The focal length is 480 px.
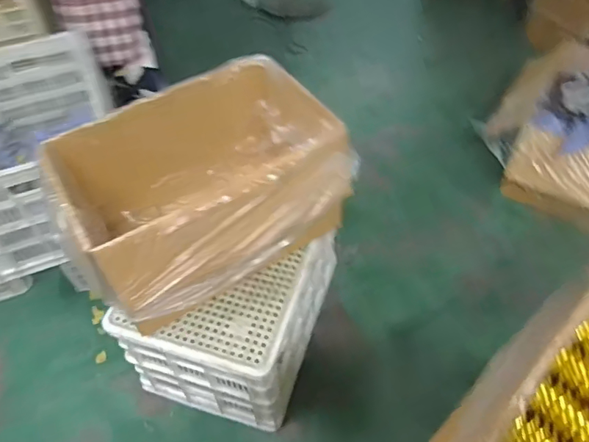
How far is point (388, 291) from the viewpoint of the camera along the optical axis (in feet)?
6.106

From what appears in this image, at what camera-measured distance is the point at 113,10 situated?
181.0cm

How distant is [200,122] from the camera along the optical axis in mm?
1383

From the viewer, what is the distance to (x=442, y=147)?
7.224ft

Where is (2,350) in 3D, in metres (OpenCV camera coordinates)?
(-0.996, 0.442, 1.648)

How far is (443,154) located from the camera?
2197 millimetres

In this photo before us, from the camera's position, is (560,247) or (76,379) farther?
(560,247)

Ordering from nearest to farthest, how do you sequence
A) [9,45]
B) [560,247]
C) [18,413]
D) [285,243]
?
[285,243] → [18,413] → [9,45] → [560,247]

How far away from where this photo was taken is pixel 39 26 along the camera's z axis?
5.859 feet

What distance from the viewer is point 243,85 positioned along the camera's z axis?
134.2cm

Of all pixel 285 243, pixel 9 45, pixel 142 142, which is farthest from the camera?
pixel 9 45

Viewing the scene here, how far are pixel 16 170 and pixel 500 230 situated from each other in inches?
70.96

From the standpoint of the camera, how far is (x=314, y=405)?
1.462 m

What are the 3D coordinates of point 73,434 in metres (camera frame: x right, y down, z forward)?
(-0.672, 0.649, 1.471)

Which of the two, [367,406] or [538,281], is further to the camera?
[538,281]

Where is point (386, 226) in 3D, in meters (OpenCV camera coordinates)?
(0.361, 0.022, 1.893)

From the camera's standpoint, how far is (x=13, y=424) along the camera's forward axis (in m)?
1.481

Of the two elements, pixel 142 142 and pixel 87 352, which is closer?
pixel 142 142

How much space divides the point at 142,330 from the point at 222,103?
64.8 cm

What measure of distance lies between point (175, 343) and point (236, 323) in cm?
15.9

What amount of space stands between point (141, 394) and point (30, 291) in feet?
2.199

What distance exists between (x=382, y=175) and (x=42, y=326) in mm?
1685

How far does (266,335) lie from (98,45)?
52.07 inches
